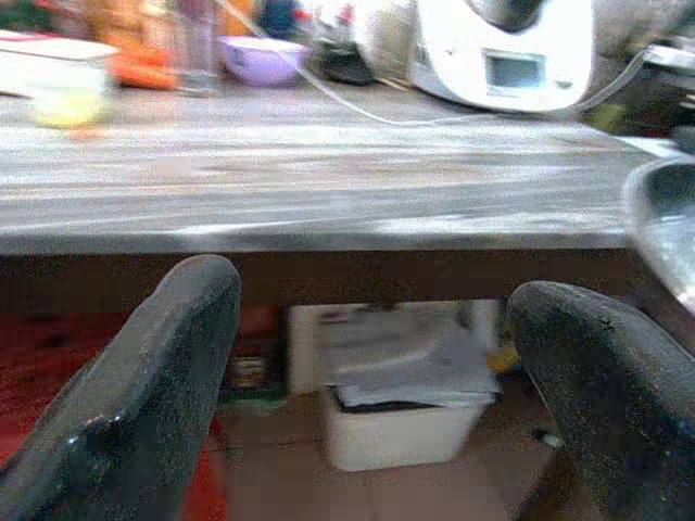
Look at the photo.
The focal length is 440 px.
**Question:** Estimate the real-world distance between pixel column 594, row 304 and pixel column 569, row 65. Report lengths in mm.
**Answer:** Best guess: 760 millimetres.

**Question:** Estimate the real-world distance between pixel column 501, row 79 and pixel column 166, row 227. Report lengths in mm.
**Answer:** Best guess: 583 millimetres.

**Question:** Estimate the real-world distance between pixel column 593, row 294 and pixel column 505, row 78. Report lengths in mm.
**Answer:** Best guess: 684 millimetres.

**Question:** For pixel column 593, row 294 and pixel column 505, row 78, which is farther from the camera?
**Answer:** I'd go with pixel column 505, row 78.

